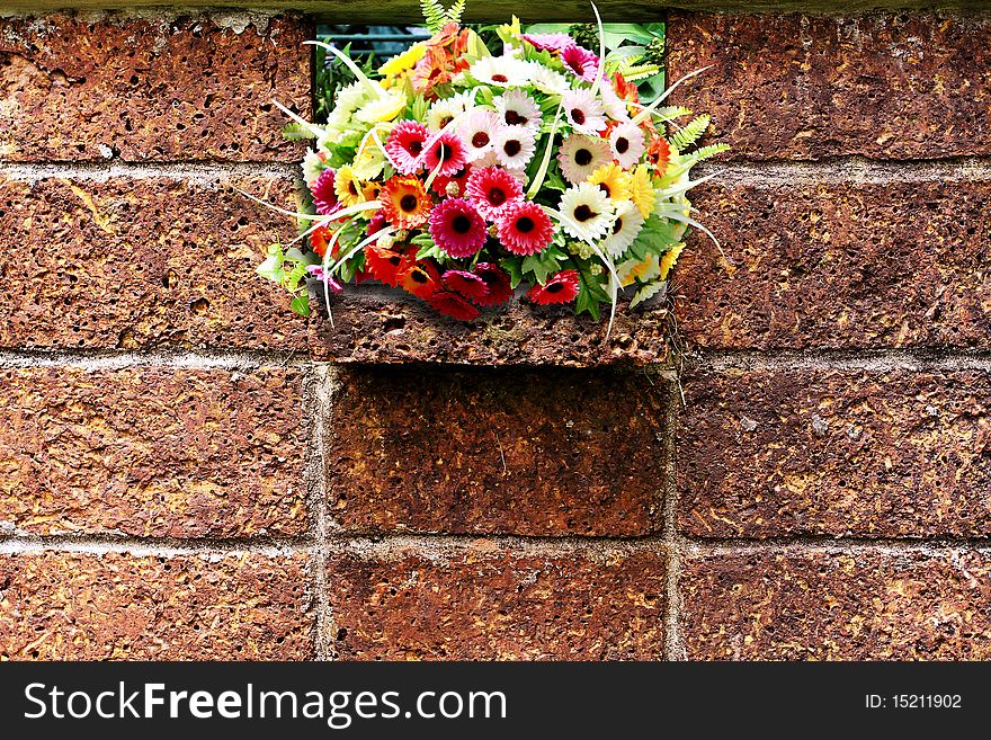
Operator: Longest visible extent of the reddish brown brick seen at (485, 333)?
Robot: About 34 centimeters.
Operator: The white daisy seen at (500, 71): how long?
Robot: About 6 centimeters.
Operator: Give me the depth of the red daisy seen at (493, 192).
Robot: About 135 centimeters.
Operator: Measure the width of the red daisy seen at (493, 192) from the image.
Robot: About 5 centimeters.
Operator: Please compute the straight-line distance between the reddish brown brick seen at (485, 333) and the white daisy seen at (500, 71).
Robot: About 25 centimeters.
